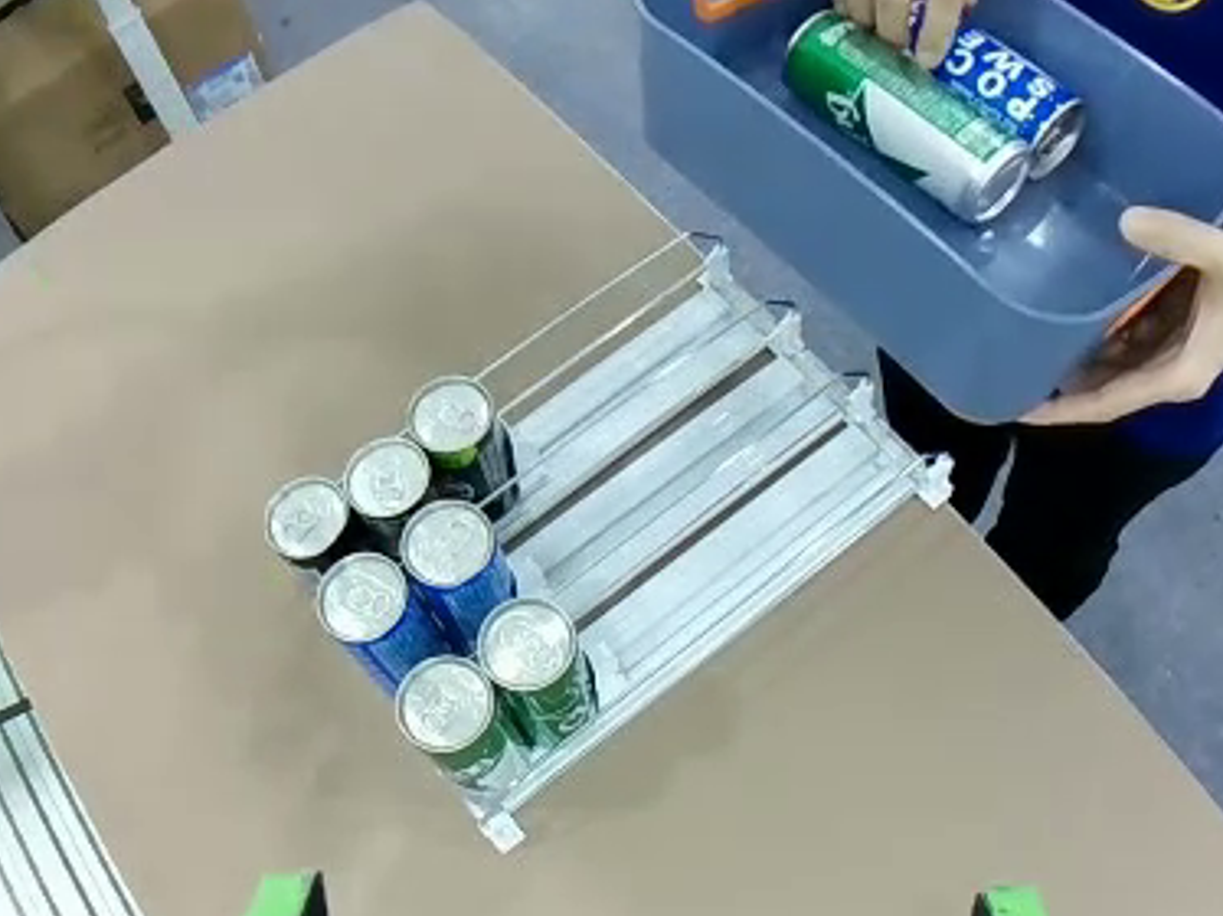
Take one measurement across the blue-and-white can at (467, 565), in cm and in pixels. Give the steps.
Real size ≈ 4.6 cm
Opposite edges: (424, 594), (495, 547)
Apparent size = √((495 − 424)² + (594 − 547)²) = 85 px
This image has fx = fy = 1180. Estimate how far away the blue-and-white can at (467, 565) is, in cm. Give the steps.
Depth = focal length × real size ÷ apparent size = 1180 × 4.6 ÷ 85 = 63.9 cm
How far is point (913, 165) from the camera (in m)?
0.560
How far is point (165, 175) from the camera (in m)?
0.945
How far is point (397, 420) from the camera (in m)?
0.831
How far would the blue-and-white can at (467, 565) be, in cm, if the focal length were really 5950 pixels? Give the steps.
Depth = focal length × real size ÷ apparent size = 5950 × 4.6 ÷ 85 = 322.0 cm
